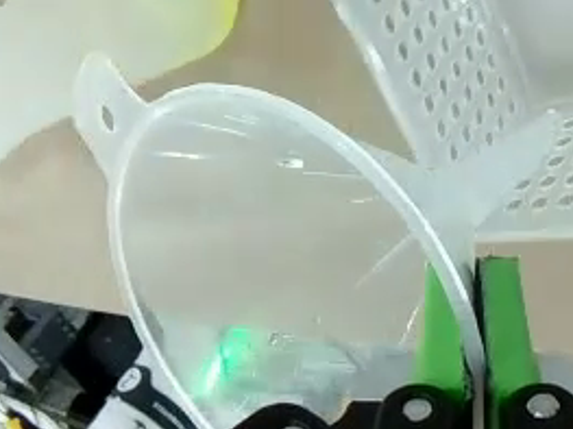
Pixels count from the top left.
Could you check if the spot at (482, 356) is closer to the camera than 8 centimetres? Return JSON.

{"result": false}

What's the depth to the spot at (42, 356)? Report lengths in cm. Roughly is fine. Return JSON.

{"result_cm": 199}

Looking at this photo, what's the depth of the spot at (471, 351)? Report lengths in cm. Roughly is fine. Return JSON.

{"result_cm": 12}

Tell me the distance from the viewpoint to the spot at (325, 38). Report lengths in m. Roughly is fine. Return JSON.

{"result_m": 0.38}

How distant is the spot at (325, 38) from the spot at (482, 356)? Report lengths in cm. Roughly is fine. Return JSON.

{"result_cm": 29}

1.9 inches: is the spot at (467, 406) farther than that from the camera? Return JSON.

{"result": true}

